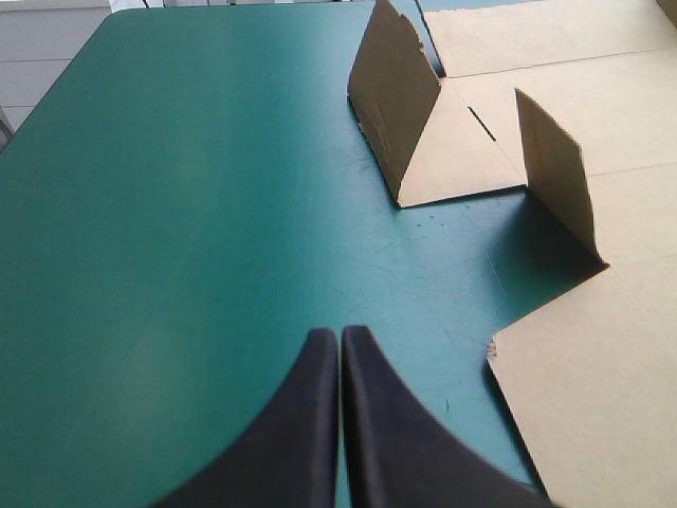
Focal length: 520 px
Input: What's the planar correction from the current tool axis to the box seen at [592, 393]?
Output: 13.7 cm right; 10.9 cm down.
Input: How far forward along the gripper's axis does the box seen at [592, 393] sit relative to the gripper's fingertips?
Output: 12.9 cm.
